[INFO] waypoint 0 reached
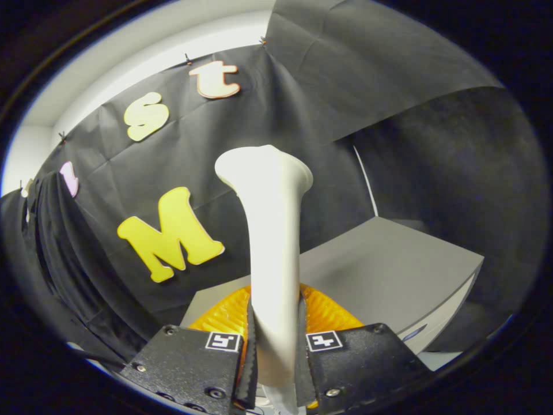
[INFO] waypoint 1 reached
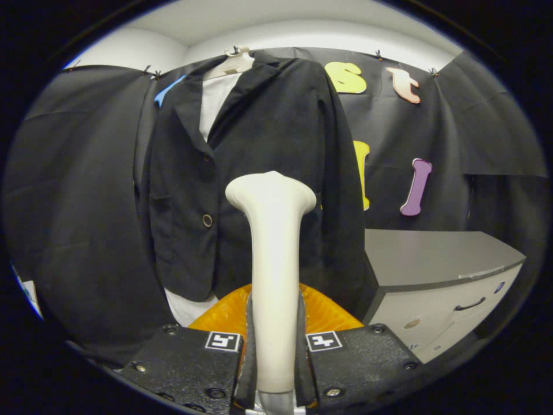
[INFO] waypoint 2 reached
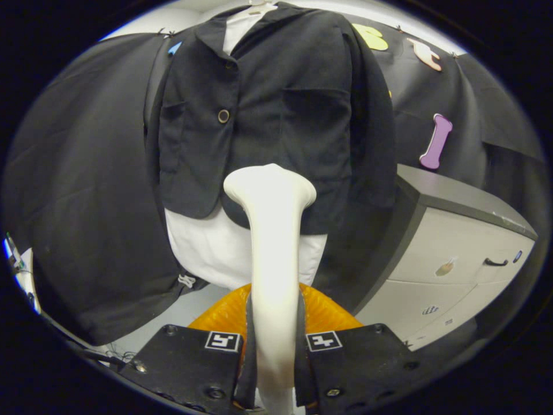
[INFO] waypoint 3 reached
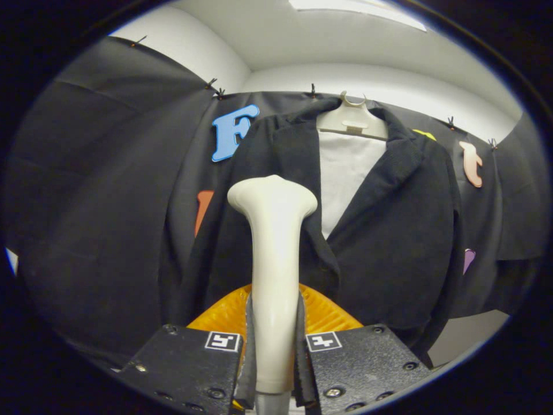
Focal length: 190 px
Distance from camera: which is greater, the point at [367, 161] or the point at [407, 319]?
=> the point at [367, 161]
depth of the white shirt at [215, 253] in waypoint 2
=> about 31.5 cm
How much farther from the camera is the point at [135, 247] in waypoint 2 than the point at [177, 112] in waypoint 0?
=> 27.1 cm
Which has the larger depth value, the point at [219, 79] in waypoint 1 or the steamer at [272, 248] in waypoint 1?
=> the point at [219, 79] in waypoint 1
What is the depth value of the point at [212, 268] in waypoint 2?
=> about 33.9 cm
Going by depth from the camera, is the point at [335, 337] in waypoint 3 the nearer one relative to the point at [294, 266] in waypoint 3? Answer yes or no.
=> yes
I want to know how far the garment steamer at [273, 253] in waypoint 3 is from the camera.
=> about 12.1 cm
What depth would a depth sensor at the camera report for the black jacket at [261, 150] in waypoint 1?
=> about 28.3 cm
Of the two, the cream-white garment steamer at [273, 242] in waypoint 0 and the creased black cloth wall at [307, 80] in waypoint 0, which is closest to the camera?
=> the cream-white garment steamer
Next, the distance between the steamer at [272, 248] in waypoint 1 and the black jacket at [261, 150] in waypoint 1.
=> about 21.2 cm
